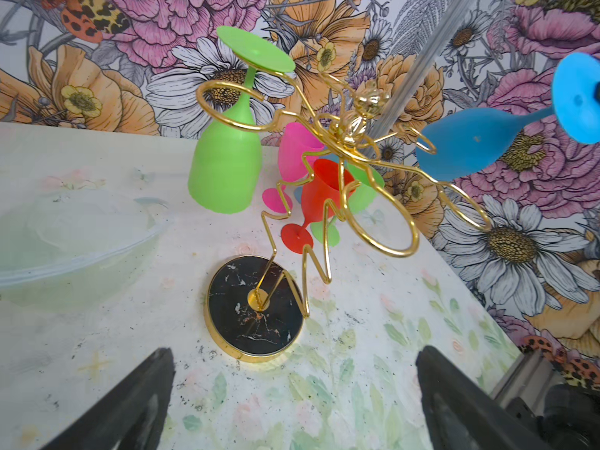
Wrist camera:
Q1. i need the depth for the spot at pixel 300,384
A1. 37.3 cm

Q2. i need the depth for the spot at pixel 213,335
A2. 35.7 cm

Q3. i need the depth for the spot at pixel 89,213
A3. 39.6 cm

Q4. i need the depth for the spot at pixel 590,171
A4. 56.4 cm

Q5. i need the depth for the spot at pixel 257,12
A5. 51.0 cm

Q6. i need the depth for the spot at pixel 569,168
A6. 58.8 cm

